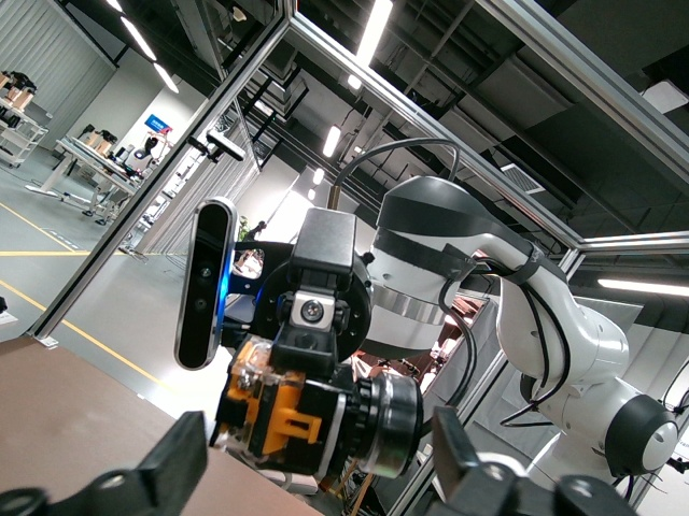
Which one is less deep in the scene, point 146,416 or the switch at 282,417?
The switch at 282,417

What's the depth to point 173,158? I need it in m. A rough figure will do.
Approximately 1.12 m

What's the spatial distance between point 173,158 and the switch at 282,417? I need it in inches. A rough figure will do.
Approximately 44 in

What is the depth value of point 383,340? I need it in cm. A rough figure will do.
Approximately 36 cm

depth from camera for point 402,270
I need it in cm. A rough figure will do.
Approximately 37 cm

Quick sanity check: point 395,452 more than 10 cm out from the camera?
Yes

